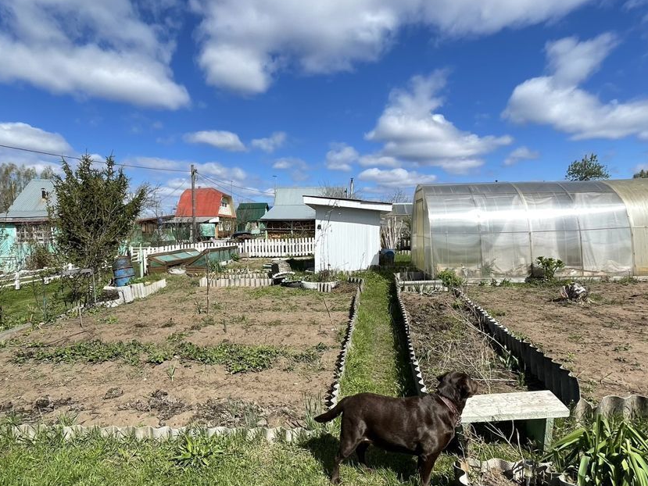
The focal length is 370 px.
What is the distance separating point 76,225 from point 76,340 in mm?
4392

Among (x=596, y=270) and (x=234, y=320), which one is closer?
(x=234, y=320)

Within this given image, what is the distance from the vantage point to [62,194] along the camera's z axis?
9997 mm

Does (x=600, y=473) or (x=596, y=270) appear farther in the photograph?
(x=596, y=270)

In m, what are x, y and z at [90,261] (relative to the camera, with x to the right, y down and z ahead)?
(-6.51, 0.51, 10.01)

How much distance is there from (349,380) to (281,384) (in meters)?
0.93

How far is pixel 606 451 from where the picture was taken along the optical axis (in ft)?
8.29

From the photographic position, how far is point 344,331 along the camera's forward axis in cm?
747

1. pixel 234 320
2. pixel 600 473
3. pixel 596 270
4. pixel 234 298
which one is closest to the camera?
pixel 600 473

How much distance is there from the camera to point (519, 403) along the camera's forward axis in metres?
3.49

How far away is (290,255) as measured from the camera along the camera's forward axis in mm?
21794

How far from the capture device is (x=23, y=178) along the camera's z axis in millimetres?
44796

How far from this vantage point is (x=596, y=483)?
2.39 m

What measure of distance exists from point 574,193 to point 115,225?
1541cm

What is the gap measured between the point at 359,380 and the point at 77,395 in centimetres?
371

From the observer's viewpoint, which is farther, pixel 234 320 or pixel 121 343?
pixel 234 320

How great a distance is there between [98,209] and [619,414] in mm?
11769

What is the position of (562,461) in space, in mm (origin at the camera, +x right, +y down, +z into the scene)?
(1771, 1632, 2897)

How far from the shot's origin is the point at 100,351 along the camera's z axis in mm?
6184

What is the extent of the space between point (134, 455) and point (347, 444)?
2.04m

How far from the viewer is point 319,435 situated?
12.3ft

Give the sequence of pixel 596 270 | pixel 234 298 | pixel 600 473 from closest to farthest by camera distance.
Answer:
pixel 600 473 < pixel 234 298 < pixel 596 270

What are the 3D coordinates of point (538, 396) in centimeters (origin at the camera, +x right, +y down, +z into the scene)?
(200, 144, 362)
